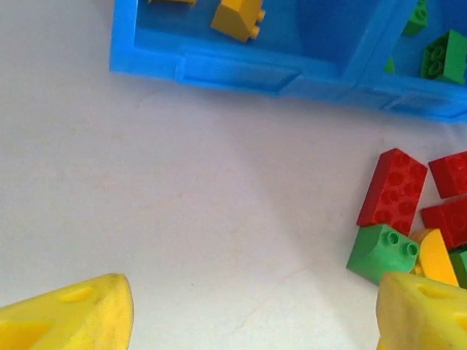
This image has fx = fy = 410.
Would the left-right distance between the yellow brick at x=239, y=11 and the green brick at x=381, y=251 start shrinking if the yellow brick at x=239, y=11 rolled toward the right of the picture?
yes
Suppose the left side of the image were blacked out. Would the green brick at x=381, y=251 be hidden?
no
